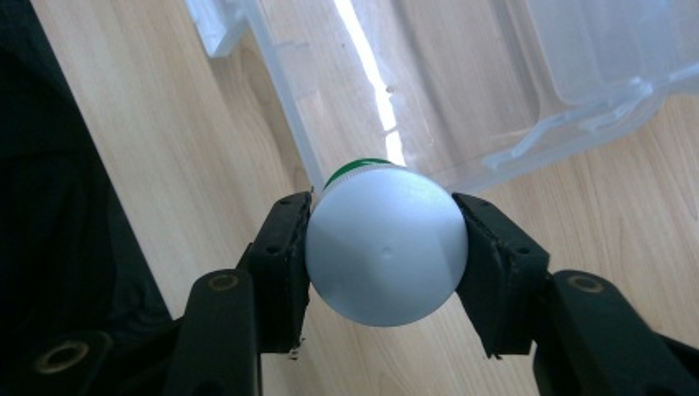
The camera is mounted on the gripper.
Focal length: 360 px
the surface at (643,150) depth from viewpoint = 0.29 m
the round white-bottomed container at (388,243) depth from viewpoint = 0.08 m
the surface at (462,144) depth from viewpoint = 0.28 m
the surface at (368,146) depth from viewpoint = 0.27 m
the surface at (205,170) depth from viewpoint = 0.27 m
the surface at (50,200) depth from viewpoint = 0.30 m
